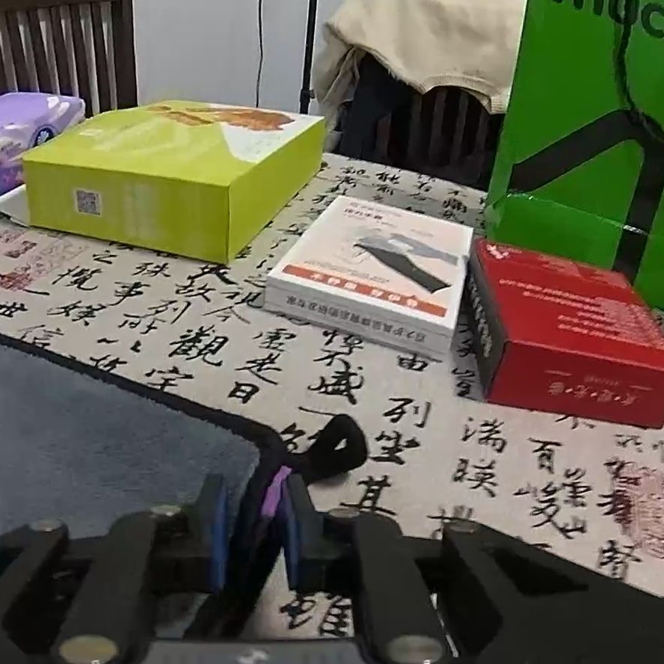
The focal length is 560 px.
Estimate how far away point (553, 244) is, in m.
0.349
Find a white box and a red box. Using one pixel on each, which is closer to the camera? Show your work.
White box: pixel (379, 274), depth ≈ 29.0 cm
Red box: pixel (566, 338), depth ≈ 23.0 cm
Depths: 23.0 < 29.0
Closer: red box
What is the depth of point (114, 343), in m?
0.264
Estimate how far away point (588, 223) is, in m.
0.333
